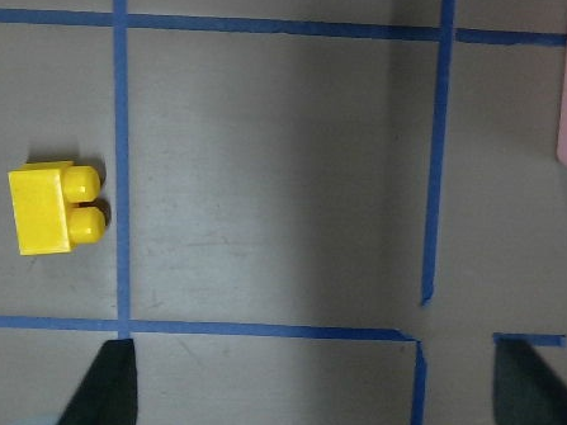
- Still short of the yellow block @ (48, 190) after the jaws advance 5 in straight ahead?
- yes
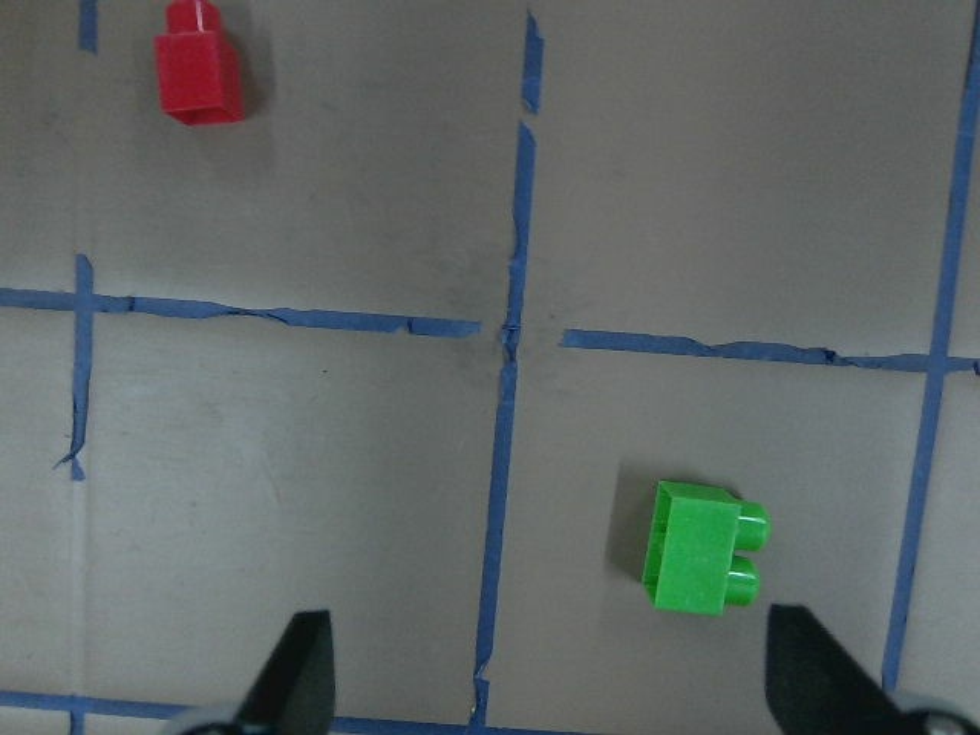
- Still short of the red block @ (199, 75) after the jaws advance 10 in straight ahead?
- no
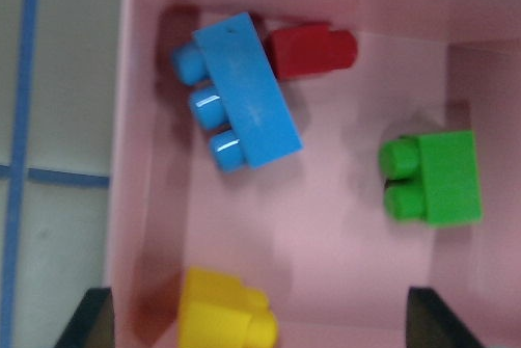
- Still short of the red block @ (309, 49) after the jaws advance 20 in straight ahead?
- no
